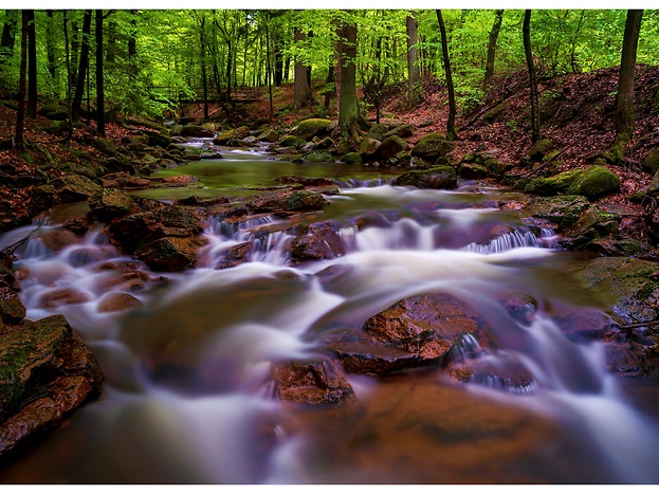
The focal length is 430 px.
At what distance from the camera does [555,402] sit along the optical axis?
11.3 feet

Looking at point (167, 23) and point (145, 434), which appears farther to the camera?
point (167, 23)

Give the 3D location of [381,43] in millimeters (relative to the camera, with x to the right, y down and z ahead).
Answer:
(2619, -10265, 21783)

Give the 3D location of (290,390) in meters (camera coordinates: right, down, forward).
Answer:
(-0.30, 1.12, 3.35)

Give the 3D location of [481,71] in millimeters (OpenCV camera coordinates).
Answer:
(5225, -6024, 14807)

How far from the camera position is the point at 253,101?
88.7 feet

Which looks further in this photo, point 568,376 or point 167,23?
point 167,23

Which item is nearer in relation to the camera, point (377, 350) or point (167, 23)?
point (377, 350)

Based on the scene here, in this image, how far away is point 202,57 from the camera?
23880 millimetres

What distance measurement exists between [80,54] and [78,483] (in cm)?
1269

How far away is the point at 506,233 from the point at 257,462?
209 inches

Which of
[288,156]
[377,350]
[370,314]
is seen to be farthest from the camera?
[288,156]

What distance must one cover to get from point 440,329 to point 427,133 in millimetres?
12596

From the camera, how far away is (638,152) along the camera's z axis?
328 inches

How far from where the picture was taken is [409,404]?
3.26 meters

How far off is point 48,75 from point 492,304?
1428 centimetres

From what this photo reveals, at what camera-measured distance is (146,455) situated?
2.88m

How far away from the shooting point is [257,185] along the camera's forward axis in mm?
9818

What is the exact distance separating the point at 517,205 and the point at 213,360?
6.35 m

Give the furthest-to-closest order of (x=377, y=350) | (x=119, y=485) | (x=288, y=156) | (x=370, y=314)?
(x=288, y=156) → (x=370, y=314) → (x=377, y=350) → (x=119, y=485)

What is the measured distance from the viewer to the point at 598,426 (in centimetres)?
319

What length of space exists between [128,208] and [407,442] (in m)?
5.69

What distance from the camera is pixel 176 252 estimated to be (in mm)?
5769
